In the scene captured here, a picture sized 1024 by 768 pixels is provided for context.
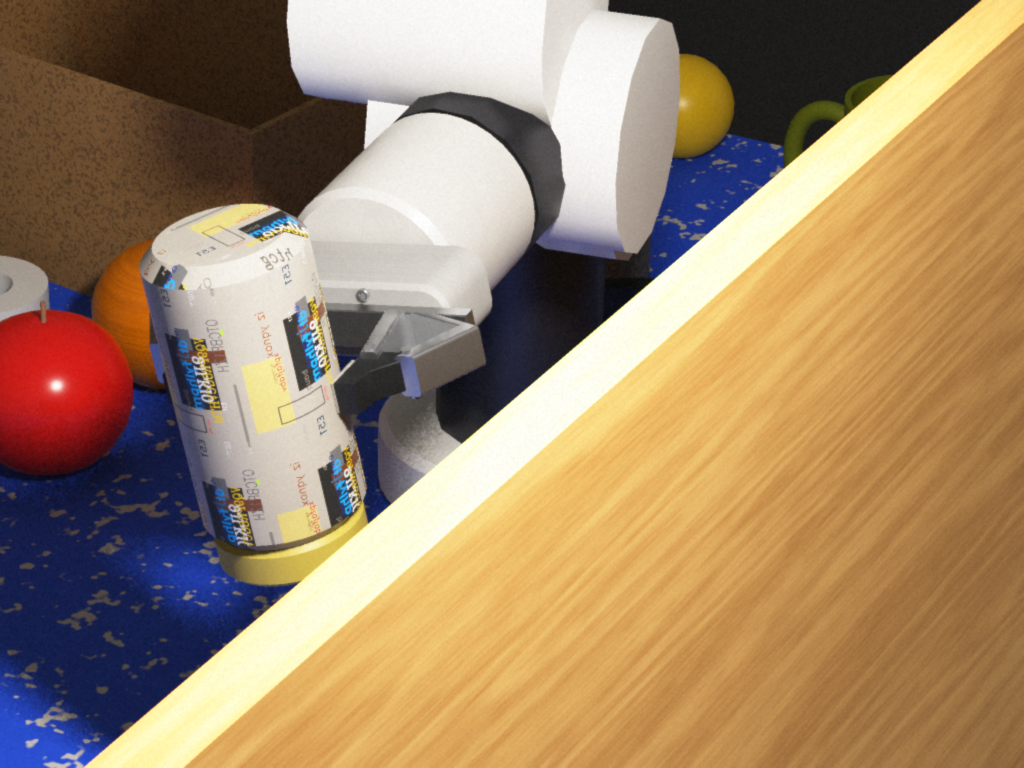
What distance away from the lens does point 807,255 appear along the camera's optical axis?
1.16 metres

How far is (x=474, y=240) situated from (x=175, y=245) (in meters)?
0.14

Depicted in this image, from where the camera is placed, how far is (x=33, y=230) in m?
1.90

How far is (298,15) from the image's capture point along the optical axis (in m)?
1.48

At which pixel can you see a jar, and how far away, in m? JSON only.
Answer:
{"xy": [255, 390], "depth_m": 1.323}

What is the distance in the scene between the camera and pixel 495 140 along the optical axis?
1459 mm

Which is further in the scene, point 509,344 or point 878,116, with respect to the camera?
point 509,344

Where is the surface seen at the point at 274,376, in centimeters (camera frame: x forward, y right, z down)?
(132.3, -8.4, -0.3)

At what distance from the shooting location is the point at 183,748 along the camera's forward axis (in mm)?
884

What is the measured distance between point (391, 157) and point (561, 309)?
9.13 inches

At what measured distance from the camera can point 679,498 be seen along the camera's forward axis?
43.79 inches

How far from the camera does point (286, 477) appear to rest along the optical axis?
52.75 inches

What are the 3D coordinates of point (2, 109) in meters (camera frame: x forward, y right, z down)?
(1.876, -0.255, -0.138)

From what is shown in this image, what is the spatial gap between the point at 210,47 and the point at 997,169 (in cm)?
82.8

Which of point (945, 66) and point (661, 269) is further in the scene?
point (661, 269)

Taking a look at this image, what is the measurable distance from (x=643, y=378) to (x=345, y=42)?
0.45 m

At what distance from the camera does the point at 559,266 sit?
5.380ft

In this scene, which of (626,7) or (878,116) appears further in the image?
(626,7)
